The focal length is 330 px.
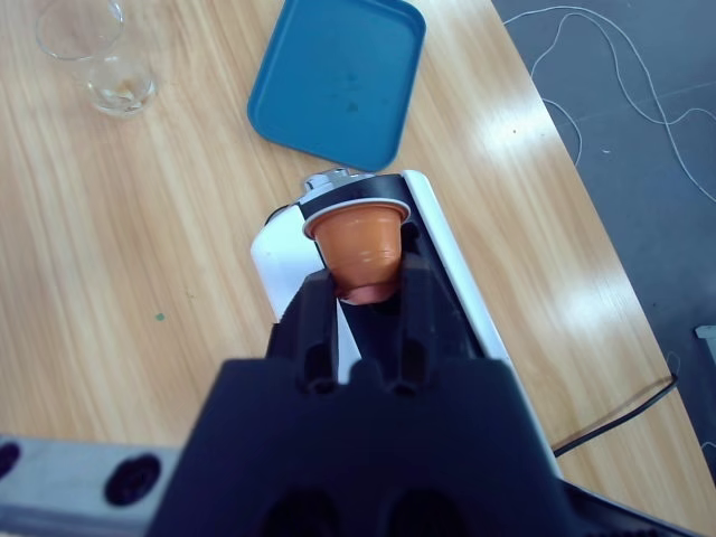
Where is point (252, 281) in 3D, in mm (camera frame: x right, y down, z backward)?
(-116, -3, -337)

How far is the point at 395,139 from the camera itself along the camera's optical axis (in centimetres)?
38.7

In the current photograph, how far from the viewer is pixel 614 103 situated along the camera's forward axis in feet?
4.84

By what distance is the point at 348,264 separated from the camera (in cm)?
10.3

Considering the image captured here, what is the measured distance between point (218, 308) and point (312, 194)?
0.763ft

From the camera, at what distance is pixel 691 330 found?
136.0 cm

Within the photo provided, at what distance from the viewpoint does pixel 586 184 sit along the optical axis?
4.485 ft

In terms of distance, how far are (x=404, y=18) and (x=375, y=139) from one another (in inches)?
7.03

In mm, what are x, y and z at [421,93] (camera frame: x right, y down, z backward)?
(68, -236, -410)

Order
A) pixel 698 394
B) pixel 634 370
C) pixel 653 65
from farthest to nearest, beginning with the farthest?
pixel 653 65
pixel 698 394
pixel 634 370

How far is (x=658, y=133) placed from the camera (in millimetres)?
1500

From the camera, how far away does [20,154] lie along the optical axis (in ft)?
1.03

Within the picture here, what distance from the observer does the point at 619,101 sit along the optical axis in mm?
1481

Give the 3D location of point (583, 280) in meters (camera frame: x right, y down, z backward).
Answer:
(0.269, -0.004, -0.411)

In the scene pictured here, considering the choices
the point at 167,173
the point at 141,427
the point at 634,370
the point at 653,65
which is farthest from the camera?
the point at 653,65

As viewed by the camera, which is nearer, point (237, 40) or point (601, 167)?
point (237, 40)

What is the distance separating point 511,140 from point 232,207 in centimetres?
35.1

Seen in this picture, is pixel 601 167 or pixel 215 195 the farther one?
pixel 601 167

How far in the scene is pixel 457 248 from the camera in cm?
16.1

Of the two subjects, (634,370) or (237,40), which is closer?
(237,40)

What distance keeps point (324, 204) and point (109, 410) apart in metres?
0.30

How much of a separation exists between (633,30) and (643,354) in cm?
202.7

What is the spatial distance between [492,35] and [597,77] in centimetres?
147.7
